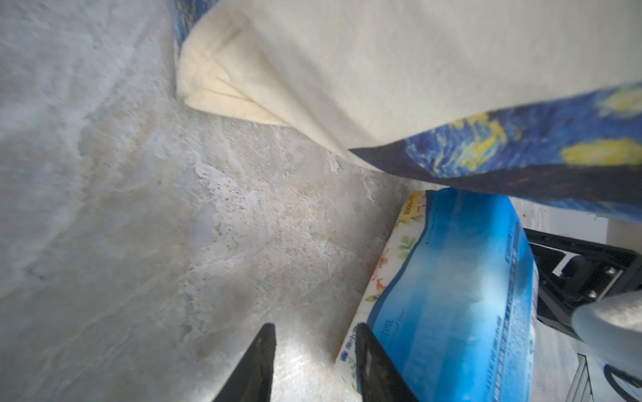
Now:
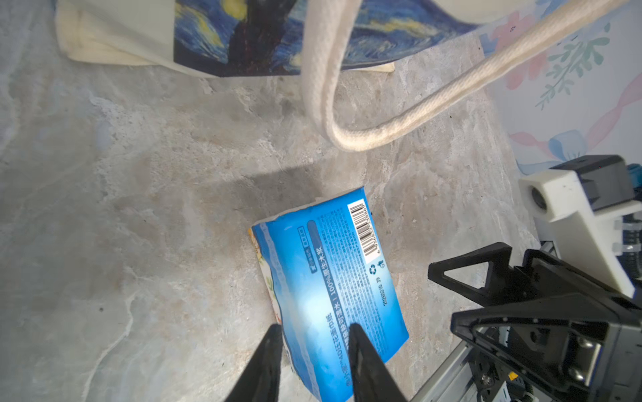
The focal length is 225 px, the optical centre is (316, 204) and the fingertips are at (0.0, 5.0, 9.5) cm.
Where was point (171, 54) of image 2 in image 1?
[360, 146]
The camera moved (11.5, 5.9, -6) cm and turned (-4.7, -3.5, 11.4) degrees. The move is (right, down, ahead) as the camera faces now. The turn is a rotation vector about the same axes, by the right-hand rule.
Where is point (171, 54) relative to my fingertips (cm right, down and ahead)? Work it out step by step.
Same point in image 1: (360, 146)
Lens distortion: small
Corrected for the turn = (360, 146) rotated by (4.7, 3.5, -11.4) degrees = (361, 116)
Shift in x = 361 - 171 = 190 px
Pixels from centre = 361 - 316 = 45 px
Depth = (focal length * move right - pixels from centre * move ahead) / shift = (225 * 11.5 - 45 * (-6)) / 190 = (2587.5 - (-270)) / 190 = 2857.5 / 190 = 15.0 cm
Right of the camera ~ -9.7 cm
Down from the camera ~ -9.4 cm
From the fingertips = (right, down, depth) - fingertips = (-9.7, -9.4, 15.0) - (0.0, 5.0, 9.5) = (-9.7, -14.4, 5.5) cm
Would closing now pinch that exact spot? no
